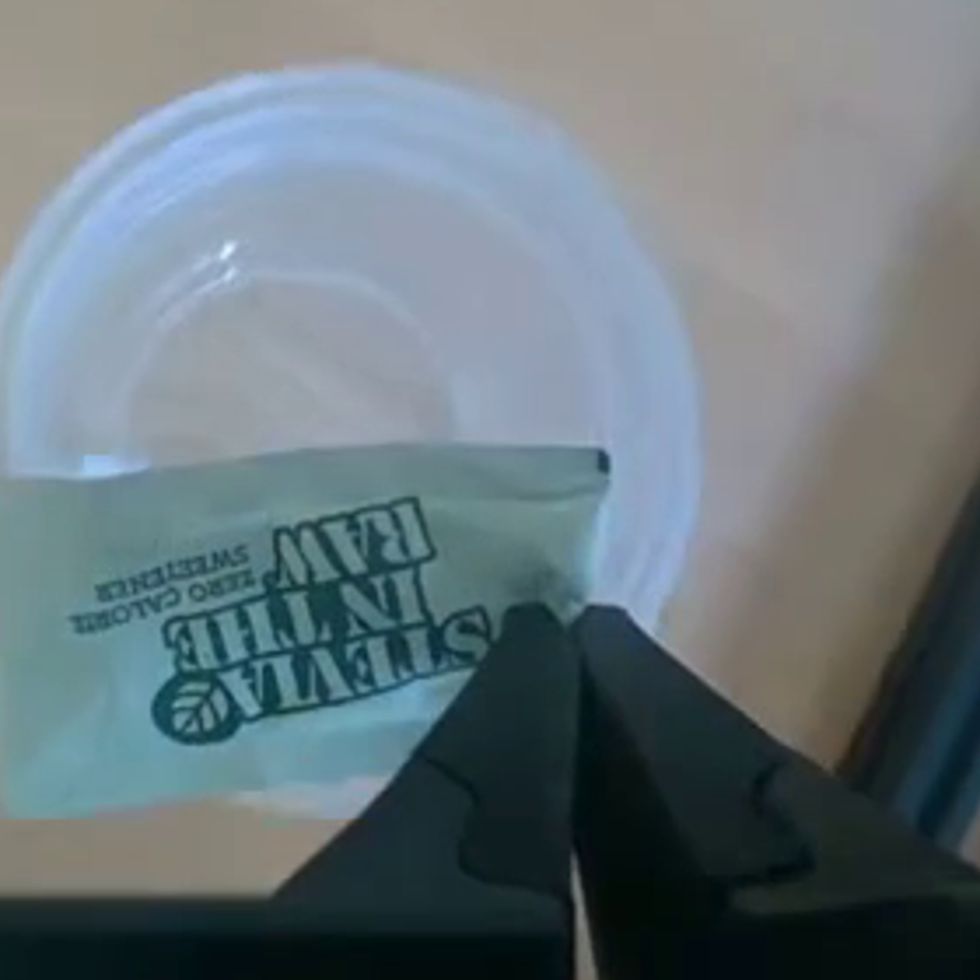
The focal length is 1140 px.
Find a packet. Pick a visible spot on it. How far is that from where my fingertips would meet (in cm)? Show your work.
Where the fingertips would meet: at (537, 694), depth ~ 10.9 cm
Packet: at (246, 607), depth ~ 11.0 cm
Ahead = object depth - fingertip depth = 11.0 - 10.9 = 0.1 cm
Right of the fingertips ~ -2.8 cm
Down from the fingertips ~ -0.8 cm
Total distance = sqrt(ahead**2 + right**2 + down**2) = sqrt(0.1**2 + (-2.8)**2 + (-0.8)**2) = 2.9 cm
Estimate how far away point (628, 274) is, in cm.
18.0
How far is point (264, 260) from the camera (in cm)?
21.6
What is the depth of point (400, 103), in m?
0.175
